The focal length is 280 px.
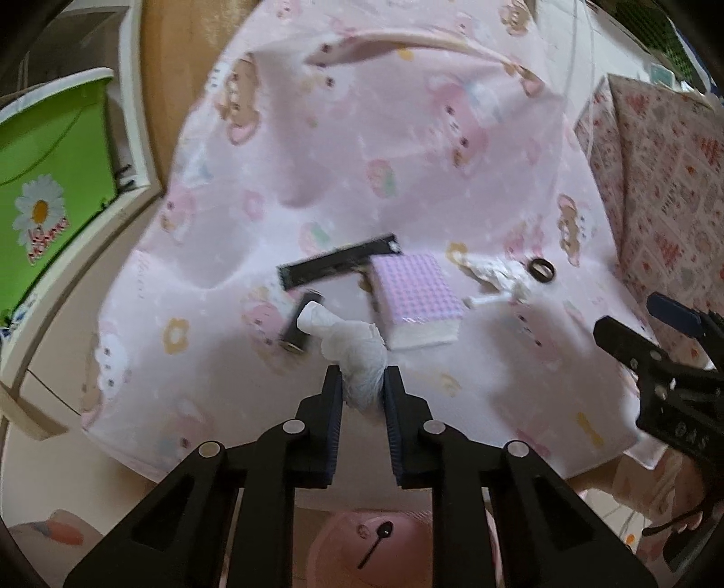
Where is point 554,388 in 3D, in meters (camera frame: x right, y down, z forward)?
(0.142, 0.063, 0.160)

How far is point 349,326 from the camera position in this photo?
5.13 inches

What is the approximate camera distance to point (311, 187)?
22.1 cm

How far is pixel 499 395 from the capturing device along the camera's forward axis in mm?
159

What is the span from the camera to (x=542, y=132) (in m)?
0.18

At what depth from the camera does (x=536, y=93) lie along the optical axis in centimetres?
14.9

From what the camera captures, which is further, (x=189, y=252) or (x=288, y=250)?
(x=288, y=250)

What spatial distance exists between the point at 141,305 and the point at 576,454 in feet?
1.13

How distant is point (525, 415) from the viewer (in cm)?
14.7

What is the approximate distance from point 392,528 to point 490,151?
1.912 ft

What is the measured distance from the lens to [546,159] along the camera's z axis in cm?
20.2

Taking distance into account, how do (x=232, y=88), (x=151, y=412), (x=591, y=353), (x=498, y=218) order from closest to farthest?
(x=151, y=412)
(x=232, y=88)
(x=591, y=353)
(x=498, y=218)

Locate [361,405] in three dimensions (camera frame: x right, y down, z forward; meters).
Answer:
(0.000, 0.044, 0.112)

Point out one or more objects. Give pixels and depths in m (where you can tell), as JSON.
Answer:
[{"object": "purple tissue pack", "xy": [414, 299], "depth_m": 0.181}, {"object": "flat black bar", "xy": [340, 267], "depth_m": 0.223}, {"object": "pink cartoon-print sheet", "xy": [362, 158], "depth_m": 0.206}, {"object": "crumpled white tissue wad", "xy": [351, 342], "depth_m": 0.119}, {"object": "small black cylinder", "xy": [301, 328]}, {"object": "pink bin", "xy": [385, 543]}]

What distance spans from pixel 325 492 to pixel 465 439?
88 mm

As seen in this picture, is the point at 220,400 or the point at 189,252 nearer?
the point at 220,400

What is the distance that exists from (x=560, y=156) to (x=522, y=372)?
0.25m

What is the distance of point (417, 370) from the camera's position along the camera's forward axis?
0.17 m
